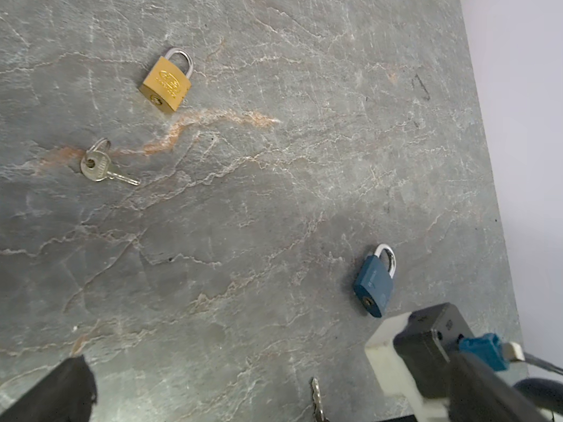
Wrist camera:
To bring the blue padlock located at x=373, y=284 to the brass padlock located at x=165, y=88, is the motion to the right or to the left in the image? -> left
If the brass padlock located at x=165, y=88 were slid to the blue padlock located at x=373, y=284, which way would it move in the image, down or up? -> down
Say the robot moves its gripper 40cm forward in the direction it's pointing. Would the fingertips end up past where they'd be level with the blue padlock located at x=373, y=284? (Y/N) -> Y
